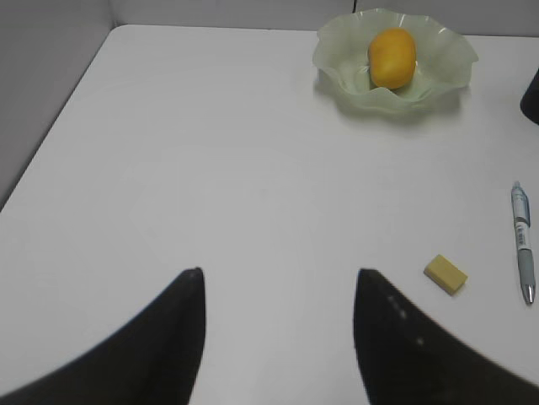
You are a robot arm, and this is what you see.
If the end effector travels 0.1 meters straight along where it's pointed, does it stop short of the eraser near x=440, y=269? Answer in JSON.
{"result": true}
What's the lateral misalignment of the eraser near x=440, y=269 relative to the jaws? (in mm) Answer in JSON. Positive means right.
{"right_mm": 153}
